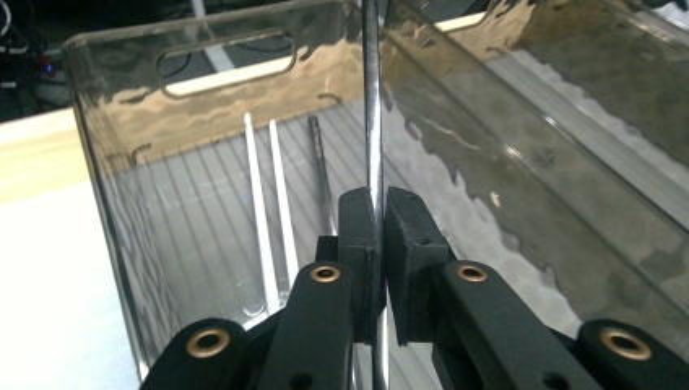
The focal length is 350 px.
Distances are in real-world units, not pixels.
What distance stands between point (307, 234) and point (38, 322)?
13.1cm

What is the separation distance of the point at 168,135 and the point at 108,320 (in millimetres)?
113

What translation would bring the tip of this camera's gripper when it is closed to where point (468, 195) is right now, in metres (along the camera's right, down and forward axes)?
(0.056, -0.007, 0.072)

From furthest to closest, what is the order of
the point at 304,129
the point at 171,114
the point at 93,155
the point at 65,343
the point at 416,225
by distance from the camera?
the point at 304,129, the point at 171,114, the point at 65,343, the point at 93,155, the point at 416,225

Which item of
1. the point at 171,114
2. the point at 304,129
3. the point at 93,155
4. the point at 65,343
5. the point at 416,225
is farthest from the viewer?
the point at 304,129

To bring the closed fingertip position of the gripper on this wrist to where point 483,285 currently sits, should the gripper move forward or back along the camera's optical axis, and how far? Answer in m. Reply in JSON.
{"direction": "back", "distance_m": 0.046}

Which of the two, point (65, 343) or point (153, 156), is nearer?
point (65, 343)

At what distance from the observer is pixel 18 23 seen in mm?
1095

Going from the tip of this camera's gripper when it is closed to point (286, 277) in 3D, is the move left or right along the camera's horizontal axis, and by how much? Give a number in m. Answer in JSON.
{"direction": "left", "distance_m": 0.040}

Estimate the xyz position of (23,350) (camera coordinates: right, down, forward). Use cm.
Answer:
(-14.1, 6.8, 15.4)

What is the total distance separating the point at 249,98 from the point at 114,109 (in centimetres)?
7.9

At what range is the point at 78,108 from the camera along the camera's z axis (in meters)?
0.140

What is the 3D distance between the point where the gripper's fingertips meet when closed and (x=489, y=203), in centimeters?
8.7

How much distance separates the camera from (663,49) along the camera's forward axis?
24.6 centimetres

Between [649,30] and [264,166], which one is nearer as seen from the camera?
[264,166]

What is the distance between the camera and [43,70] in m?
1.160

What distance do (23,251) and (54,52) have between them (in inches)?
56.74

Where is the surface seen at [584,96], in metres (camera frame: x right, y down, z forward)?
(0.205, -0.084, 0.299)

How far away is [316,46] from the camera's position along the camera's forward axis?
0.232 meters

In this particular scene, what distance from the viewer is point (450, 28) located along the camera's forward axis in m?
0.300

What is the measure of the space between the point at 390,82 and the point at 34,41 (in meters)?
1.441

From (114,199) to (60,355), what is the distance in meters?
0.084

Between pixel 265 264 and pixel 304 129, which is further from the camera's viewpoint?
pixel 304 129

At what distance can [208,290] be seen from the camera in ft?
0.582

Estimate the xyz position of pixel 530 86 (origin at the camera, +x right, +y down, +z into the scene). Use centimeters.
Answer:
(16.5, -9.6, 31.1)

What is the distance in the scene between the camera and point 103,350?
157 mm

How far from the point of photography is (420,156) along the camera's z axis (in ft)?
0.692
